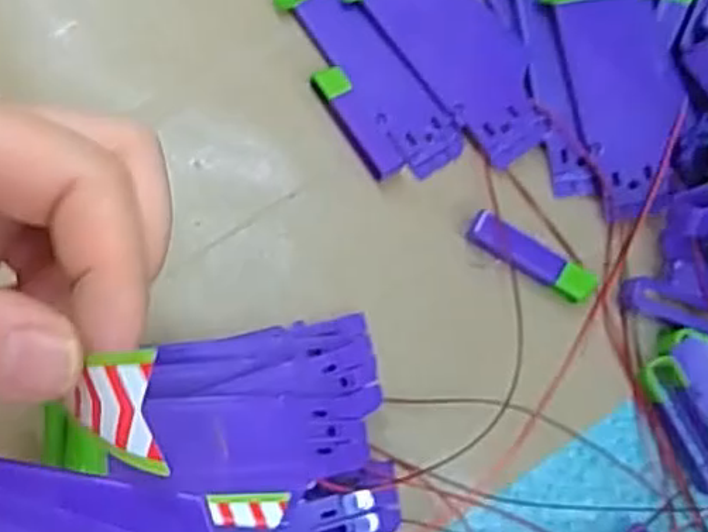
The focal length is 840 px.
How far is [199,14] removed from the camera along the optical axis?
1.020 ft

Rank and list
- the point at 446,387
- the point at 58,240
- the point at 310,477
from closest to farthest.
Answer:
the point at 58,240, the point at 310,477, the point at 446,387

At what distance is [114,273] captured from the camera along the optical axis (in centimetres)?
15.2

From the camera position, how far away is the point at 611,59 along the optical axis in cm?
31.0

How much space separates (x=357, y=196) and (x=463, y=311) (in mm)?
54

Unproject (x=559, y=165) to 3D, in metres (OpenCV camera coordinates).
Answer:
(0.072, -0.037, 0.313)

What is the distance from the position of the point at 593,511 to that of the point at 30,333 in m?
0.209

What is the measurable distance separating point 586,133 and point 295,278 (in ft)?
0.379

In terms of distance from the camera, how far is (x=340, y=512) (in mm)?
260

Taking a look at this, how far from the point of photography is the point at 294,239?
0.983ft

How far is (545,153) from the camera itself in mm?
314

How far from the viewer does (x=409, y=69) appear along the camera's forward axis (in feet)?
1.016

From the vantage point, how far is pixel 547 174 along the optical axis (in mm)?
316

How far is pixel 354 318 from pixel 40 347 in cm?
15.6

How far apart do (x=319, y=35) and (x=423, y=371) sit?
12.7 centimetres

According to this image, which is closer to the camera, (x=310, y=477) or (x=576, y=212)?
(x=310, y=477)

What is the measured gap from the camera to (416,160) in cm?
30.9

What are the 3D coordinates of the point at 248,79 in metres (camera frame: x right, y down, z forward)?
(-0.040, -0.070, 0.309)

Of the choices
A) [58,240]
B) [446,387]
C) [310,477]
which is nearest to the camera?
[58,240]

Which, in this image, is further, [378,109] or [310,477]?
[378,109]

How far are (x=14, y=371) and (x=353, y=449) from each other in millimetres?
137

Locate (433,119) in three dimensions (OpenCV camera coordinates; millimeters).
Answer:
(28, -54, 309)
